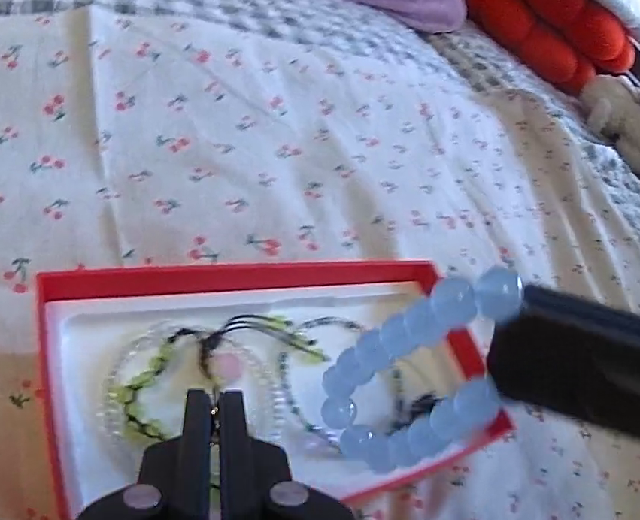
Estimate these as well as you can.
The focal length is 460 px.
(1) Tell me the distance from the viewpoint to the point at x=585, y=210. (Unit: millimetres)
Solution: Estimated at 449 mm.
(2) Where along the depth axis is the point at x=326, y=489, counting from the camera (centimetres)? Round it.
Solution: Roughly 15 cm.
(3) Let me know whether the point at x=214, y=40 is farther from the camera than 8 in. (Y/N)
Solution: Y.
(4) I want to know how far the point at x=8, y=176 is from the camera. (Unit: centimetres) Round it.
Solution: Roughly 19 cm.
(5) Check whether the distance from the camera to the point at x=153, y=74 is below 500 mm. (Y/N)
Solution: Y.
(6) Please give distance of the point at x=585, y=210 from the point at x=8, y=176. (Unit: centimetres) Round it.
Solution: Straight line: 52 cm.
